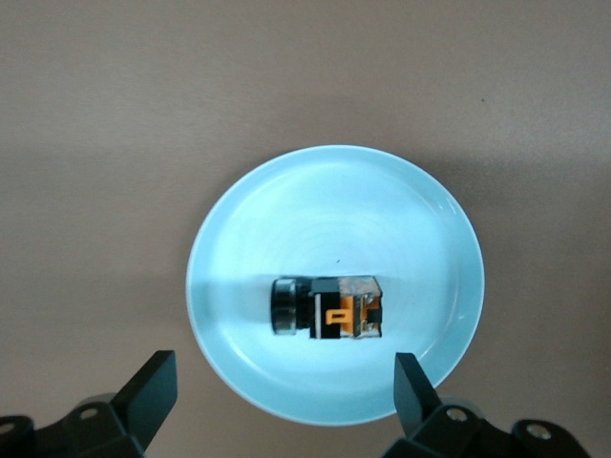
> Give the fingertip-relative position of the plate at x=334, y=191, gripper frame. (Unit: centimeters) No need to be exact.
3 cm right, 8 cm up and 7 cm forward to get there.
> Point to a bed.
I can't answer that: there isn't a bed in the photo.
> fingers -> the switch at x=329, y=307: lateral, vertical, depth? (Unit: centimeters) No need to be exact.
Should be 2 cm right, 1 cm up and 5 cm forward.
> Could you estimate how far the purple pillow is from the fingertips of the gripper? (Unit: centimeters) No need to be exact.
The camera can't see the purple pillow from here.
